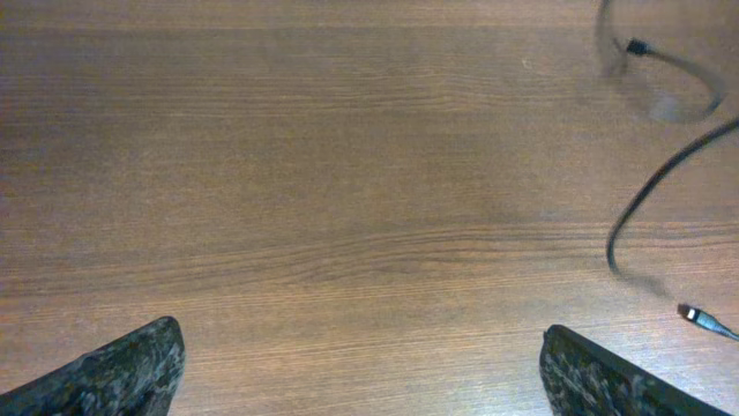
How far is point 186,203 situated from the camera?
1.173 ft

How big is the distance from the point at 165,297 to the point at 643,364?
1.518ft

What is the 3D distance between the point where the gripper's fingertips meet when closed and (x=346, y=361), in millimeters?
267

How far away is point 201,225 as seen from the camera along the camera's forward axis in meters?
0.355

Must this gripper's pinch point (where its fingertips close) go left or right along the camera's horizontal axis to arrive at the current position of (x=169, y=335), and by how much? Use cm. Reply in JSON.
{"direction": "left", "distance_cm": 4.6}

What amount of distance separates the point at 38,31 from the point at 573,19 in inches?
23.42

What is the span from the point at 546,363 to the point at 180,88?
0.409 metres

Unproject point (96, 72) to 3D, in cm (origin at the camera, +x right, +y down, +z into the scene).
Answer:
(-28.0, -13.9, 37.9)

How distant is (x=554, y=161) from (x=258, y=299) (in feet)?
1.112

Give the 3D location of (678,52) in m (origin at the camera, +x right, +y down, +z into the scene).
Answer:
(0.379, -0.192, 0.457)

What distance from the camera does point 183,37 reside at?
0.396 meters

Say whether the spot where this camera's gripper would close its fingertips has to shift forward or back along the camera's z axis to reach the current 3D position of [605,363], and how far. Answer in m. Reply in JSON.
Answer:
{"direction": "back", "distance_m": 0.021}

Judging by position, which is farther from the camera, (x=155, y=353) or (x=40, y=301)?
(x=40, y=301)

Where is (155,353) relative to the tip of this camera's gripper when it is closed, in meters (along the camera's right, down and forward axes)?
(-0.046, -0.003, -0.015)

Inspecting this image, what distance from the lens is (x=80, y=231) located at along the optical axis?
1.123 ft

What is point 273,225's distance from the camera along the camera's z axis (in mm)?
361

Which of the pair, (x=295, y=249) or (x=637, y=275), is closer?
(x=295, y=249)

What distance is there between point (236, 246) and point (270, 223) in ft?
0.126

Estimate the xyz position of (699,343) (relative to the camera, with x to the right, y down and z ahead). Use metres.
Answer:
(0.334, 0.137, 0.377)

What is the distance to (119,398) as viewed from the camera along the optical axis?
0.229ft

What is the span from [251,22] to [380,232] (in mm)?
270

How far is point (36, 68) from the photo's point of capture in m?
0.373

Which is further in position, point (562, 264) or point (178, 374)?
point (562, 264)

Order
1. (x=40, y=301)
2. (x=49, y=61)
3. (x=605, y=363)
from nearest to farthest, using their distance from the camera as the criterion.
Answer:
(x=605, y=363)
(x=40, y=301)
(x=49, y=61)

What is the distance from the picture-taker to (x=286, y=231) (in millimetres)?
361

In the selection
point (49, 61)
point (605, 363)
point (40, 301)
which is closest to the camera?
point (605, 363)

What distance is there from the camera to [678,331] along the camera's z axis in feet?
1.239
